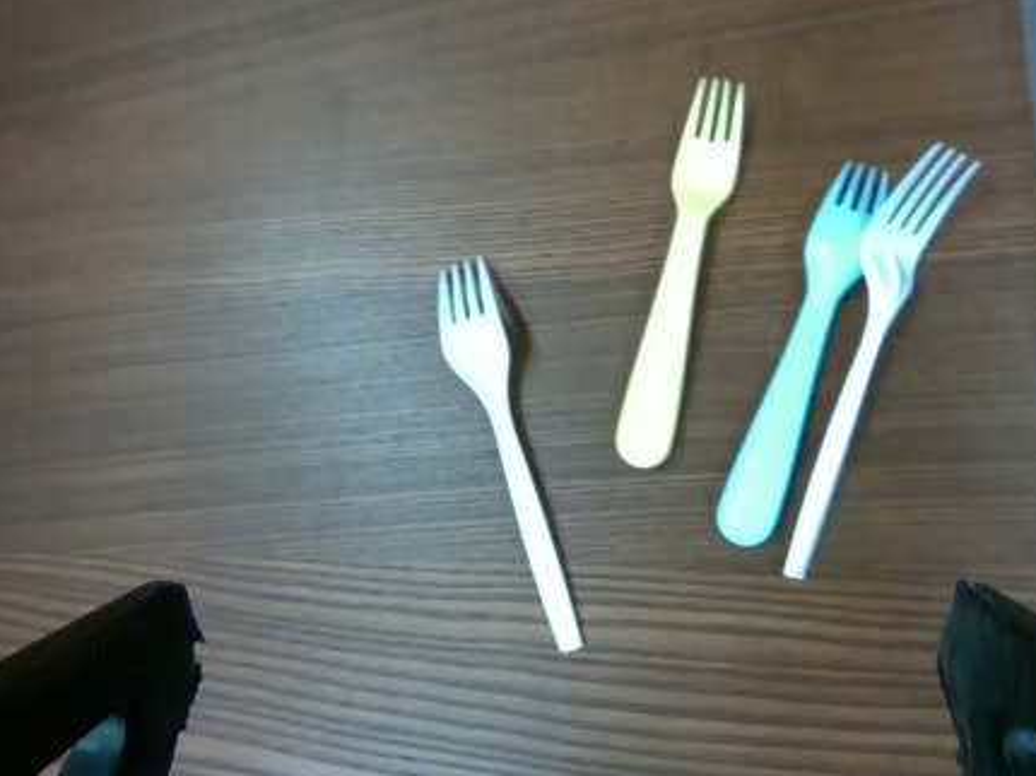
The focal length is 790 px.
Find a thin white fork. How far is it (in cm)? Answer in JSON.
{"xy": [911, 213], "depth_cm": 30.1}
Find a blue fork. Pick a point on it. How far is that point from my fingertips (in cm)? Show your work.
Where the fingertips would meet: at (563, 620), depth ≈ 9.5 cm
Blue fork: at (755, 490), depth ≈ 30.0 cm
Ahead = object depth - fingertip depth = 30.0 - 9.5 = 20.5 cm
Right of the fingertips ≈ 7.1 cm
Down from the fingertips ≈ 2.3 cm
Total distance = sqrt(ahead^2 + right^2 + down^2) = sqrt(20.5^2 + 7.1^2 + 2.3^2) = 21.8 cm
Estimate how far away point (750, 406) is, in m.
0.312
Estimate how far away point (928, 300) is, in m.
0.303
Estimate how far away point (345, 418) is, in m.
0.348
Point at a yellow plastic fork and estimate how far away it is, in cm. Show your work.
Pixel: (711, 128)
Edges: (634, 466), (727, 82)
Size in the image = sqrt((727 - 634)^2 + (466 - 82)^2) = 395 px
Actual size ≈ 16.5 cm
Distance from the camera = focal length * actual size / size in the image = 790 * 16.5 / 395 = 33.0 cm
